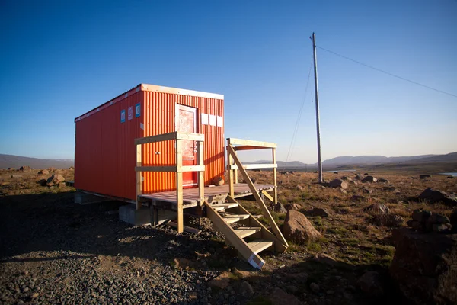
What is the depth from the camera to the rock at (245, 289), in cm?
402.3
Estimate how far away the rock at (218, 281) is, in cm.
424.2
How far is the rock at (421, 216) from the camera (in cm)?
407.8
